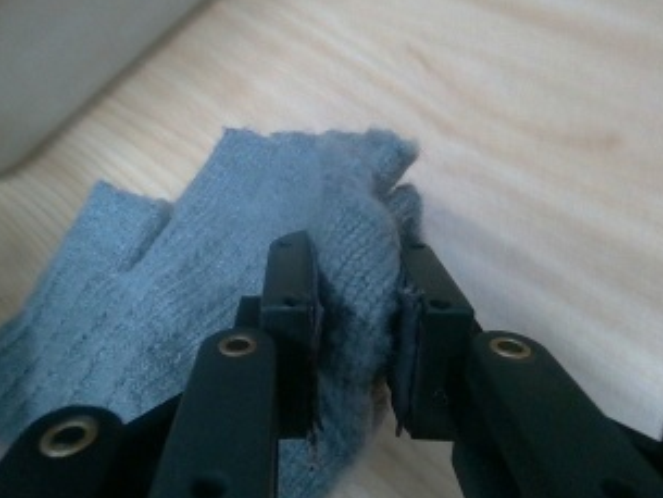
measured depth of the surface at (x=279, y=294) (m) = 0.078
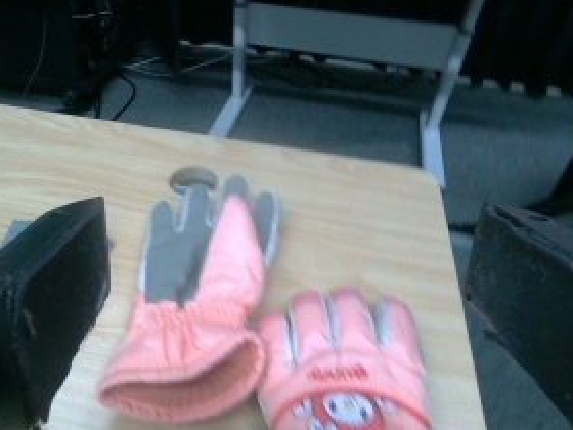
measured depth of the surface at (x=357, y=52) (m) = 1.549
